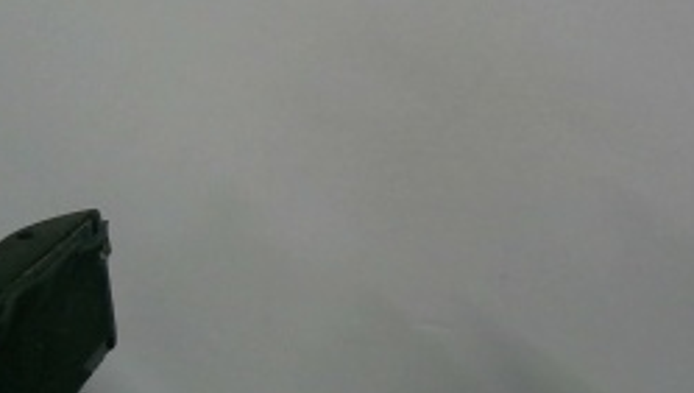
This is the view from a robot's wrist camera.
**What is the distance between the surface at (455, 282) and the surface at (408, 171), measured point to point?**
3.3 centimeters

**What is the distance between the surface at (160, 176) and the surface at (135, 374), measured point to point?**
5.4 centimeters

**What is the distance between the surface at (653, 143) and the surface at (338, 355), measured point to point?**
9.8 centimeters

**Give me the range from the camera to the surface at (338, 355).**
13.9 centimeters

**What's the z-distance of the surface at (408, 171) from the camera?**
16.0 centimeters

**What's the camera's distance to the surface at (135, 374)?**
14.0 centimeters

